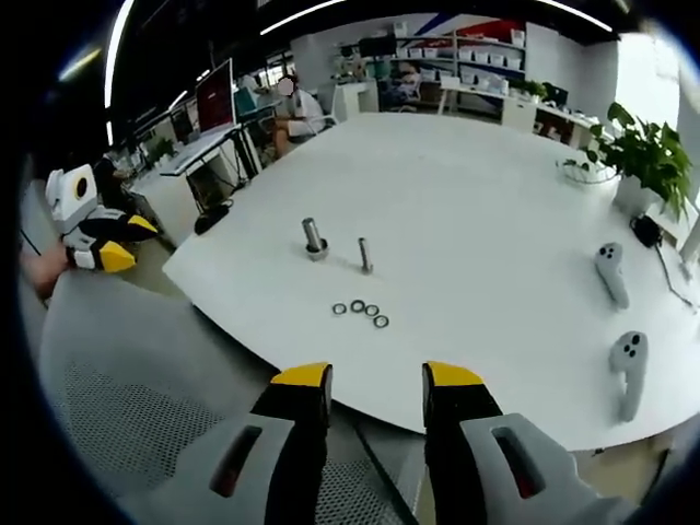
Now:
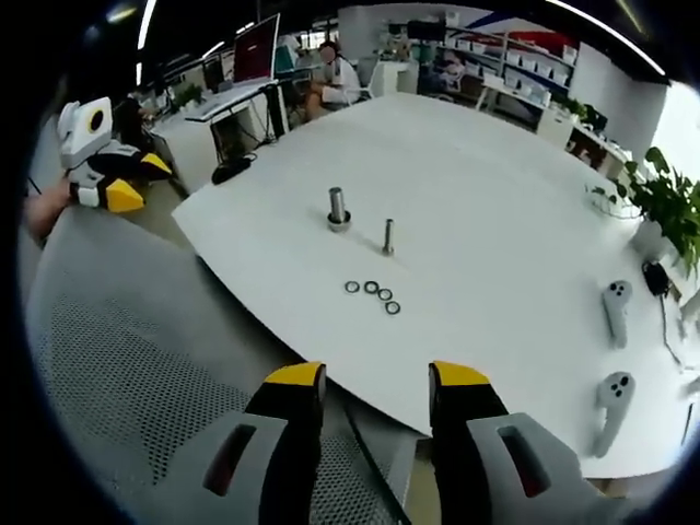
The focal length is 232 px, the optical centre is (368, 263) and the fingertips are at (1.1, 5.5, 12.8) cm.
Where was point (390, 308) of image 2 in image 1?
[378, 322]
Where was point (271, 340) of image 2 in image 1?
[272, 372]
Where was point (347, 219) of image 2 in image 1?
[324, 246]
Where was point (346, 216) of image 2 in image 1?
[322, 243]
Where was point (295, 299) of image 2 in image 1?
[288, 329]
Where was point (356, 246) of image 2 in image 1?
[338, 270]
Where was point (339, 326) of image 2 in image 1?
[333, 348]
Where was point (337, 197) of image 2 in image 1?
[310, 227]
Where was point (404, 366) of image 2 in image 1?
[399, 374]
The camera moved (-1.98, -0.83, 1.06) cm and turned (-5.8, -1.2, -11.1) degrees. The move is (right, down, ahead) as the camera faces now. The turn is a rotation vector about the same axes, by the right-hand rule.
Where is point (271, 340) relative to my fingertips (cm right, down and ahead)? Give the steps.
Match in image 1: (272, 372)
Lens distortion: too large to triangulate
Depth: about 25.5 cm
Right of the camera: about -11.8 cm
Down from the camera: about 9.5 cm
From the fingertips = (right, down, depth) - fingertips = (-11.8, 9.5, 25.5) - (1.1, 5.5, 12.8) = (-12.9, 4.0, 12.7) cm
Is that point where the fingertips would close? no
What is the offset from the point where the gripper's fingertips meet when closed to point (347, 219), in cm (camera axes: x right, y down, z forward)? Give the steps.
Match in image 1: (324, 246)
Lens distortion: small
Without the rotation = (324, 246) rotated by (5.8, 1.2, 11.1) degrees = (335, 215)
Parallax in x = 335 - 347 = -12 px
Pixels from centre = 335 - 368 = -33 px
Depth = (focal length * move right - pixels from centre * move ahead) / parallax = (232 * (-1.98) - (-33) * 1.06) / (-12) = (-459.36 - (-34.98)) / (-12) = -424.38 / (-12) = 35.4 cm
Right of the camera = (x - centre x) * depth / focal length = (347 - 368) * 35.4 / 232 = -3.2 cm
Down from the camera = (y - centre y) * depth / focal length = (219 - 263) * 35.4 / 232 = -6.7 cm
From the fingertips = (right, down, depth) - fingertips = (-3.2, -6.7, 35.4) - (1.1, 5.5, 12.8) = (-4.3, -12.2, 22.6) cm
Is that point where the fingertips would close? no
